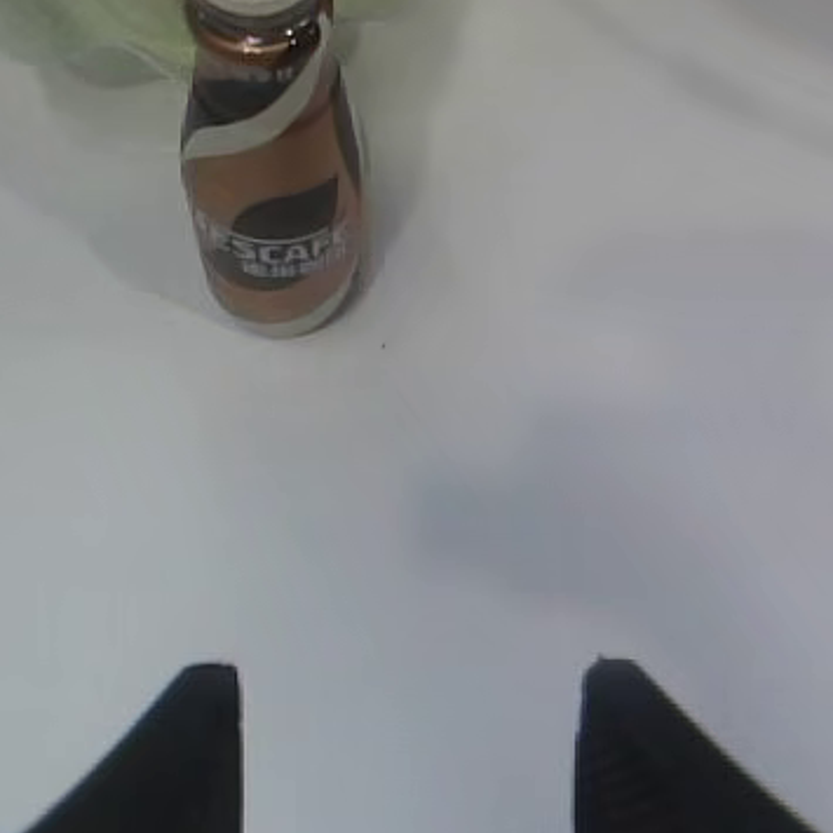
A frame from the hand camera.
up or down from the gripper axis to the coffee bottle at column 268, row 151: up
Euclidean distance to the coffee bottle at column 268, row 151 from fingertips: 22.7 cm
